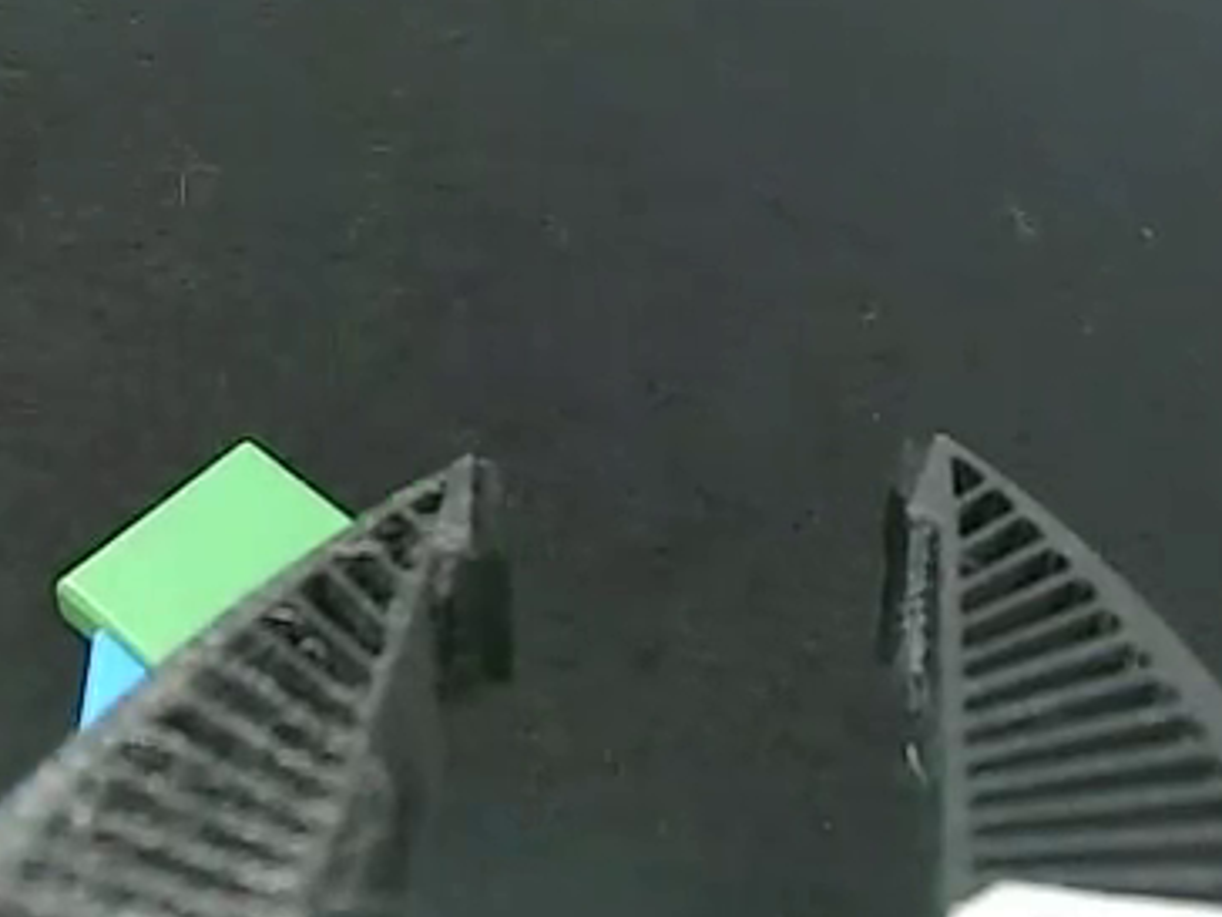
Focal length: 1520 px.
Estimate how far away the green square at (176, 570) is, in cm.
19.5
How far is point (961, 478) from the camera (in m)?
0.128
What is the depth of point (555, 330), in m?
0.246
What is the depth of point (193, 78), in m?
0.274
